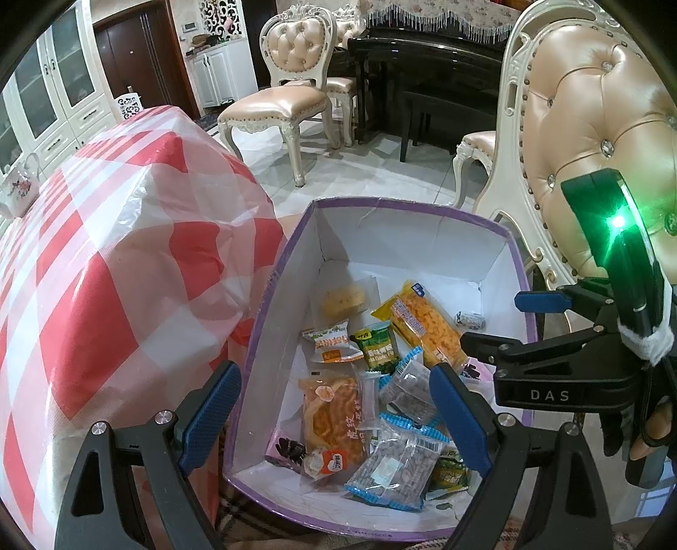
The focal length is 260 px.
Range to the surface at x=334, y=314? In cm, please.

Approximately 32.3cm.

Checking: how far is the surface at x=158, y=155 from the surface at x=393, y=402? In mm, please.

Just about 312mm.

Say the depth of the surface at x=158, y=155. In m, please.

0.144m or so.

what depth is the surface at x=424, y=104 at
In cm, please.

The depth is 112.5cm.

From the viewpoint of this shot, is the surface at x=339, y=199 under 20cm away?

no

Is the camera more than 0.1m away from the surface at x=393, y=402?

yes

